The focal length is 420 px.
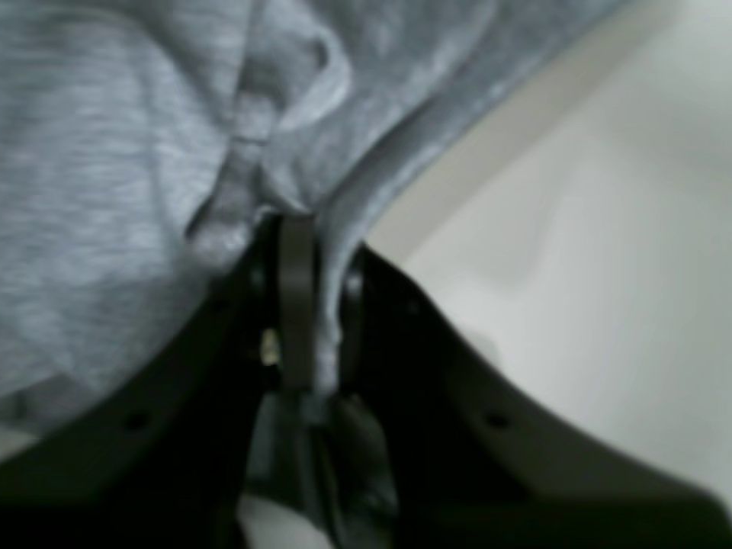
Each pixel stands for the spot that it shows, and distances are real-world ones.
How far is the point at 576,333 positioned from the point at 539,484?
0.238 feet

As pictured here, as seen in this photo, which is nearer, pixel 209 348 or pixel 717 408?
pixel 209 348

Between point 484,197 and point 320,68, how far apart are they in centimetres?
4.9

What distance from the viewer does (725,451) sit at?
12.0cm

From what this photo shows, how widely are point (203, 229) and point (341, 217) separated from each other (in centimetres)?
4.0

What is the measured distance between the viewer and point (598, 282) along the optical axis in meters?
0.106

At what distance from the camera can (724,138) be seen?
90mm

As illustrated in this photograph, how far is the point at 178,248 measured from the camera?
10.9cm

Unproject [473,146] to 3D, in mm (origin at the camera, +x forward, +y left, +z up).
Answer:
(97, -24, 29)

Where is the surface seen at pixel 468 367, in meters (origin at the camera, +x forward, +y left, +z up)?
(0.069, -0.016, -0.015)

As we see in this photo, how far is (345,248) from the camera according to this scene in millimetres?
95

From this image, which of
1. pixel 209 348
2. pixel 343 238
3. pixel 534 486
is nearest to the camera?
pixel 534 486

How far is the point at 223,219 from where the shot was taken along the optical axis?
108 mm

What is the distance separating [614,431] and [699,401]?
0.021 metres

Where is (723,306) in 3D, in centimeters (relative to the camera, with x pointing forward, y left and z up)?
(10.3, -8.1, -0.7)

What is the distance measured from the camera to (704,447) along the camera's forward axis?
121mm

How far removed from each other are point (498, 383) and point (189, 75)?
3.79 inches

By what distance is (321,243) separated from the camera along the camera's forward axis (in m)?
0.096

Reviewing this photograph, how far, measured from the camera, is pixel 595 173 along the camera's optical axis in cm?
9.7

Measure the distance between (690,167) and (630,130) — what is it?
0.56 inches

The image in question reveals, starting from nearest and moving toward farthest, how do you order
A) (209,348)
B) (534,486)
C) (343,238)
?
(534,486) → (209,348) → (343,238)

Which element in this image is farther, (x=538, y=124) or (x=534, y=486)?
(x=538, y=124)
